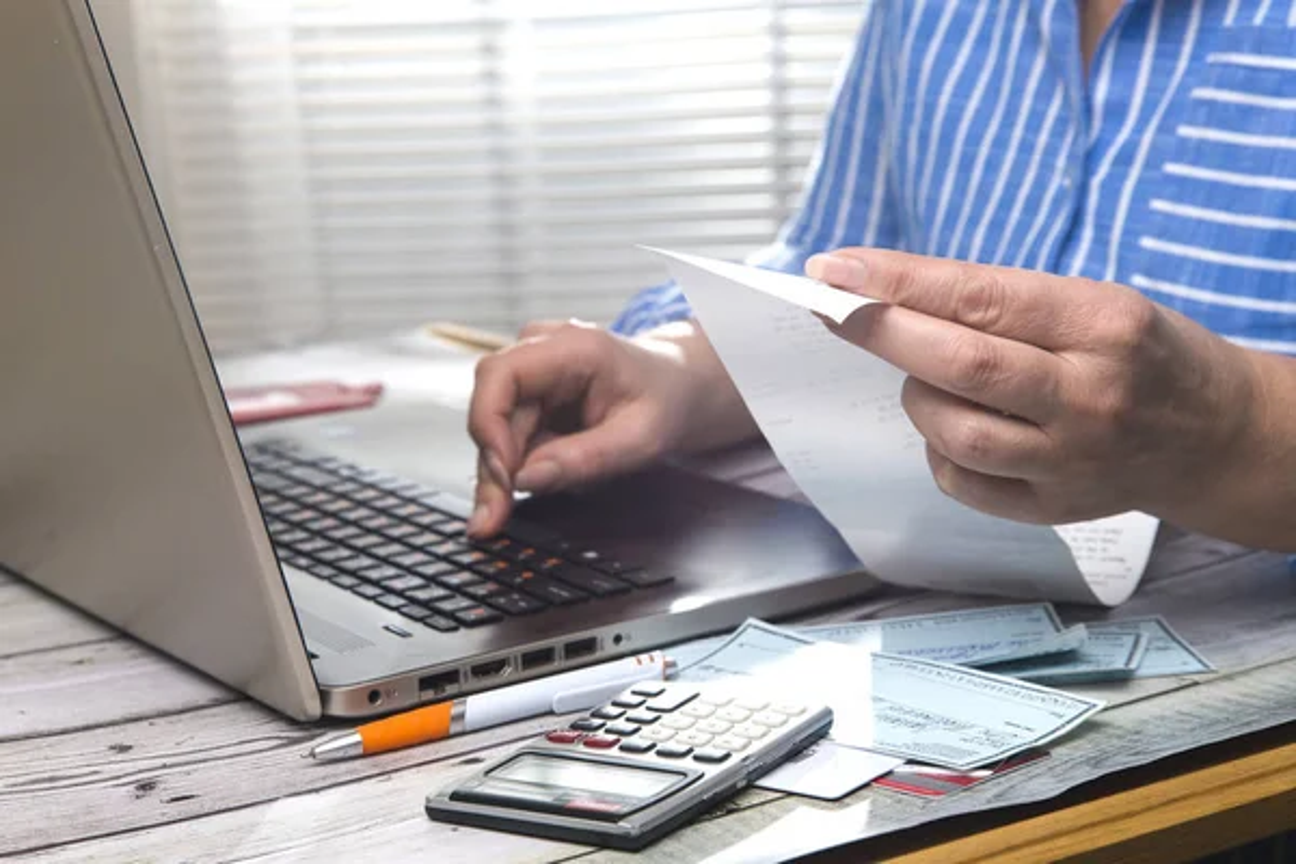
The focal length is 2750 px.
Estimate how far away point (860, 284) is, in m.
0.98
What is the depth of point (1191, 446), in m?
1.04
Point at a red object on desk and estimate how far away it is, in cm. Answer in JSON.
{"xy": [297, 400], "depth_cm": 149.3}
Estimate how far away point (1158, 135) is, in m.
1.33
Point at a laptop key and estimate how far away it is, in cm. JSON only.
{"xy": [590, 579], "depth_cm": 108.9}
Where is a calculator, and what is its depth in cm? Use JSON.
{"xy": [638, 763], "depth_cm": 91.0}
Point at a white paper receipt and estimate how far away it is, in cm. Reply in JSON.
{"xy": [884, 450], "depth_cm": 107.2}
